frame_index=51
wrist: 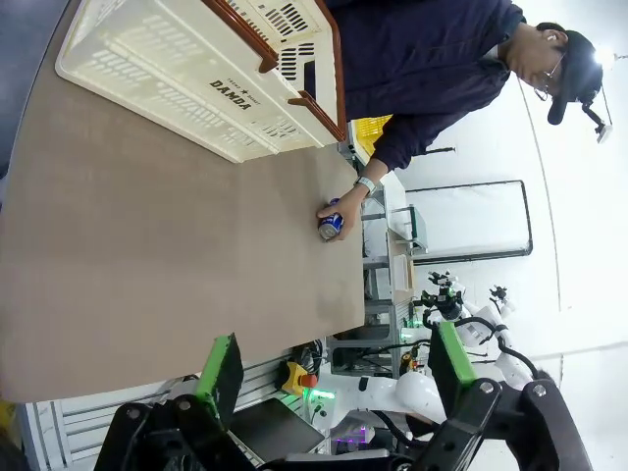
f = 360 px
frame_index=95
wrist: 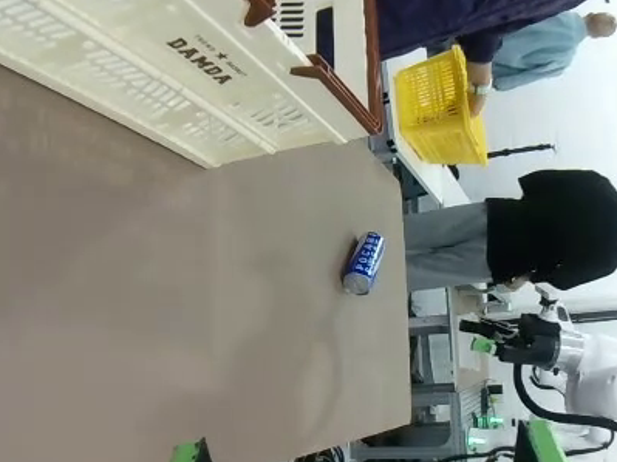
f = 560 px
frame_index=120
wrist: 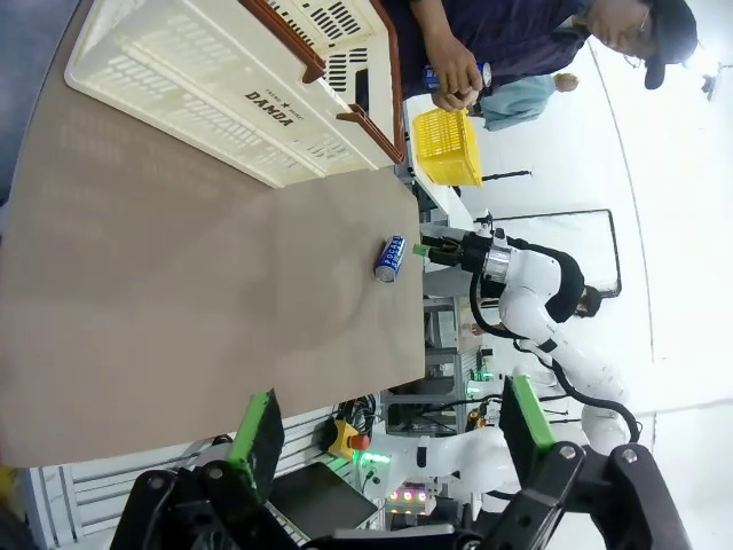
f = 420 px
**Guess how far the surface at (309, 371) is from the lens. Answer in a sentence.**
I'd estimate 67.1cm.

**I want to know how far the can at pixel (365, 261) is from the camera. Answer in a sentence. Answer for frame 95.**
The can at pixel (365, 261) sits about 98.8cm away.

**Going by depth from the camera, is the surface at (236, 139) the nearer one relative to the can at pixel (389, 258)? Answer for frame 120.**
Yes.

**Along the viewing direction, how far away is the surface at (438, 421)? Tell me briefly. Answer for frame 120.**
Around 303.6cm.

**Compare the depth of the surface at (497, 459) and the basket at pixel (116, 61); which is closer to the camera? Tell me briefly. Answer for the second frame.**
Should be the basket at pixel (116, 61).

